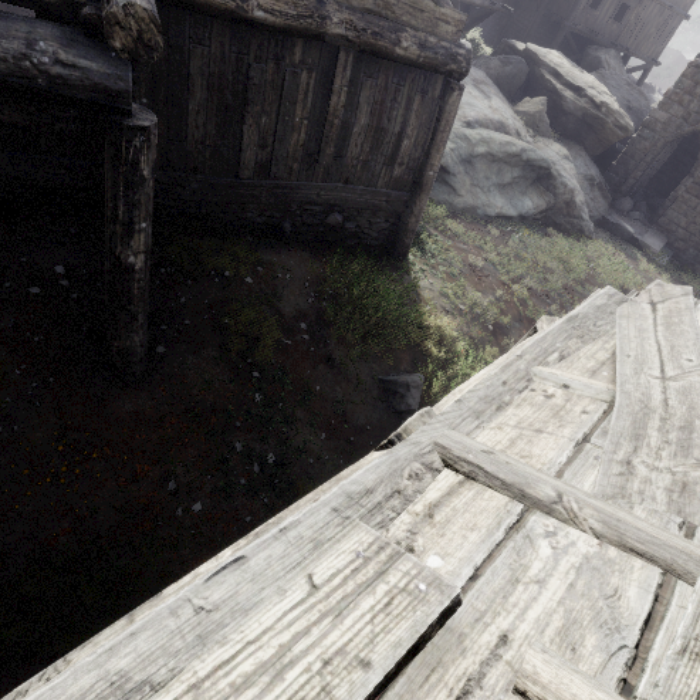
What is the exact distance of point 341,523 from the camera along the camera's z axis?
168 cm

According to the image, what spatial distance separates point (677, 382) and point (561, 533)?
1.11 metres

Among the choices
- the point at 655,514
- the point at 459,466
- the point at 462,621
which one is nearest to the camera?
the point at 462,621

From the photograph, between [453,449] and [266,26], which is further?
[266,26]

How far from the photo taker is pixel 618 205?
19380 millimetres

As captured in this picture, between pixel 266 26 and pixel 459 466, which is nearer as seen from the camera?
pixel 459 466

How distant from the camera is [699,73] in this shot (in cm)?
1604

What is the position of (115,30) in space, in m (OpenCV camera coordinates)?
(-1.76, -2.41, 3.31)

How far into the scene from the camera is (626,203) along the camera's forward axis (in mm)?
19356

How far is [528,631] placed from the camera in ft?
4.36

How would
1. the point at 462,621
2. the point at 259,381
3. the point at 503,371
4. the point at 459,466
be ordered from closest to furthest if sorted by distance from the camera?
the point at 462,621
the point at 459,466
the point at 503,371
the point at 259,381

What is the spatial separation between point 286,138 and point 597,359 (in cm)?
561

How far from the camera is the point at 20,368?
5.35 meters

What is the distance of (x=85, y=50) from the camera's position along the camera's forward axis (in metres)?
3.42

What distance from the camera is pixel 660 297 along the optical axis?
2.89 meters

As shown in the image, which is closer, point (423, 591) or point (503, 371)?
point (423, 591)

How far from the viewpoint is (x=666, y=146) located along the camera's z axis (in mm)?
17931

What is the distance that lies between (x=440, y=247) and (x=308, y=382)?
516 cm

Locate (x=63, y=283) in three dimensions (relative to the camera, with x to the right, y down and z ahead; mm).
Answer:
(-3622, -868, 5876)

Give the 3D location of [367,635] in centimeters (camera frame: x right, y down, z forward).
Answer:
(5, 78, 132)

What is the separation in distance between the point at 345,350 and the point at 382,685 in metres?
6.31

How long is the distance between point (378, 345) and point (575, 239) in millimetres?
11714

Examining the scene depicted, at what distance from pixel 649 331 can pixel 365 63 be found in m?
5.63
